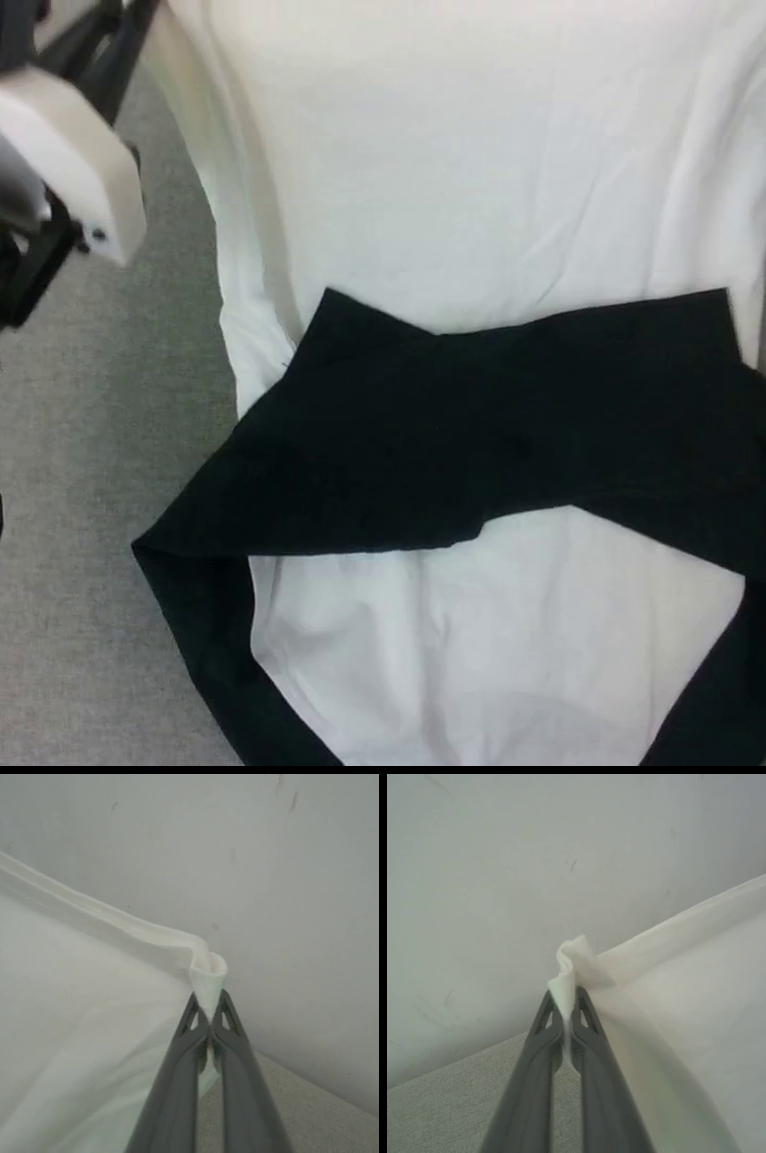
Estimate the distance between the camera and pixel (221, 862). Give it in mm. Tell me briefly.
From the lens, pixel (221, 862) is about 248 mm away.

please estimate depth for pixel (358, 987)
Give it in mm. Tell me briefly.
Judging by eye, pixel (358, 987) is 266 mm from the camera.

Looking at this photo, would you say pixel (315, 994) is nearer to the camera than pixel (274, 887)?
No

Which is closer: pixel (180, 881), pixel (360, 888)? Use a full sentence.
Weighing pixel (180, 881) against pixel (360, 888) for camera distance, the nearer is pixel (360, 888).

